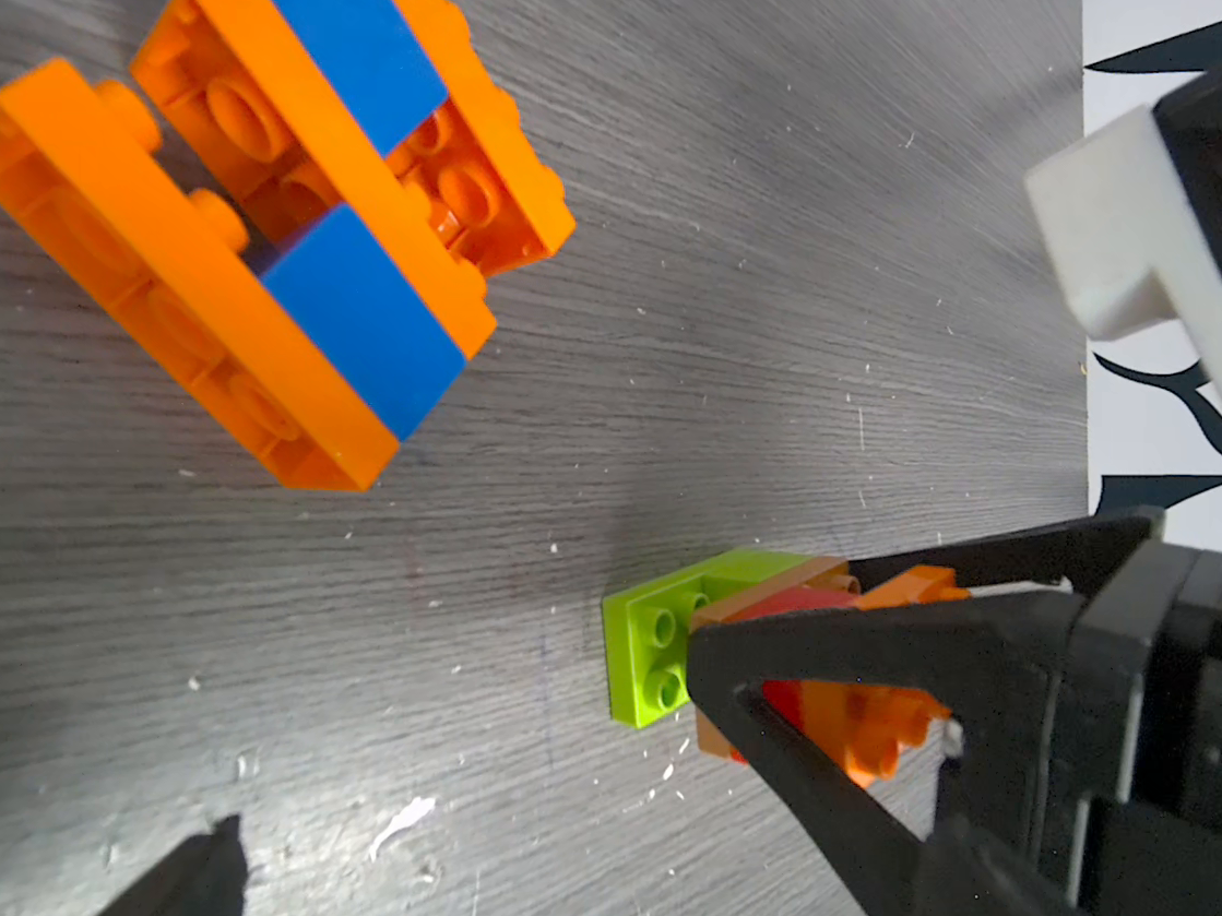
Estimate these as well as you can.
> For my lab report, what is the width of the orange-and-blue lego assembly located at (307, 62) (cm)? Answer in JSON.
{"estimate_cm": 7.6}
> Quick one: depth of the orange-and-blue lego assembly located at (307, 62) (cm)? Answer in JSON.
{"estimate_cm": 11.1}
